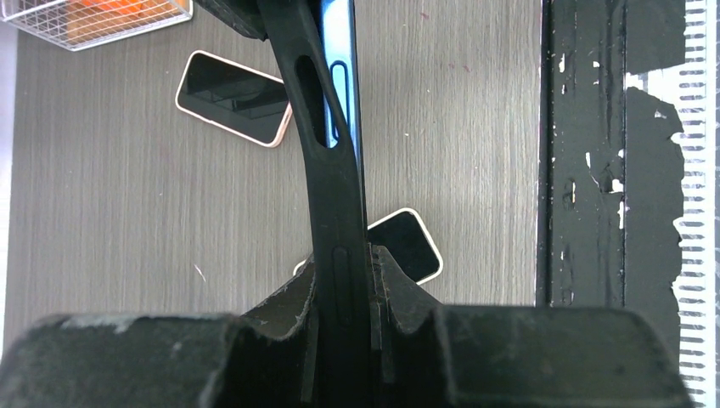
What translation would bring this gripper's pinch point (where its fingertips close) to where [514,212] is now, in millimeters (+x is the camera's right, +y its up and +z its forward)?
(154, 11, 206)

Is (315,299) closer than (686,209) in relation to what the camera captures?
Yes

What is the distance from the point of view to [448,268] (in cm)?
37.0

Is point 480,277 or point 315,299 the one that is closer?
point 315,299

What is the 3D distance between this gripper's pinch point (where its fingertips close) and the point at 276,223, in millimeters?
285

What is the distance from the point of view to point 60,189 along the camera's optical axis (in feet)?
1.659

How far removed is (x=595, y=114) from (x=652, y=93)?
47 millimetres

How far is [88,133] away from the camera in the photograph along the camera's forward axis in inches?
19.49

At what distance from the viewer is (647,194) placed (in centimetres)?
32.3

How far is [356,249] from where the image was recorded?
3.18 inches

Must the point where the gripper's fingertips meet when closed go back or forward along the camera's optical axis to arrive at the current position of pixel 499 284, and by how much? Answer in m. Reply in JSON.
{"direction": "forward", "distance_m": 0.208}

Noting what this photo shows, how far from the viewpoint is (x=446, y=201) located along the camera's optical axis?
372 mm

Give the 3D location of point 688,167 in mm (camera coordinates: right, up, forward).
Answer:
(286, 33, 316)

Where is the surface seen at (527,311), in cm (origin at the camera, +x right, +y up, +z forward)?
(1.6, -1.0, 3.5)

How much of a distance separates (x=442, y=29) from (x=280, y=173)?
0.232 metres

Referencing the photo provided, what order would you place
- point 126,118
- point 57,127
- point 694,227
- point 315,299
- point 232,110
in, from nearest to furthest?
point 315,299 < point 694,227 < point 232,110 < point 126,118 < point 57,127

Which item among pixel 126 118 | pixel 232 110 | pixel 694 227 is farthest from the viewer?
pixel 126 118

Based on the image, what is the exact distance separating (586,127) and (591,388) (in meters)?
0.375

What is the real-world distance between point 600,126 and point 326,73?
34.8cm

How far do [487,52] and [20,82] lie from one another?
0.643 metres

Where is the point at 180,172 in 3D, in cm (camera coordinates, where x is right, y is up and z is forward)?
(-22.3, 4.0, 45.5)

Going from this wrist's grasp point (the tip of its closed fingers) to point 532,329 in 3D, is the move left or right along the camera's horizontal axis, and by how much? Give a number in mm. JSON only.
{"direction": "right", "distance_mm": 19}

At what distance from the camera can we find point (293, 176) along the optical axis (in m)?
0.415

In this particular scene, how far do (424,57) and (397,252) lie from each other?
0.204 metres

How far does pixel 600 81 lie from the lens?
0.337 m

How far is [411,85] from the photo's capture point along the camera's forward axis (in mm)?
384

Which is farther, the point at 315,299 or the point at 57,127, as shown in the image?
the point at 57,127
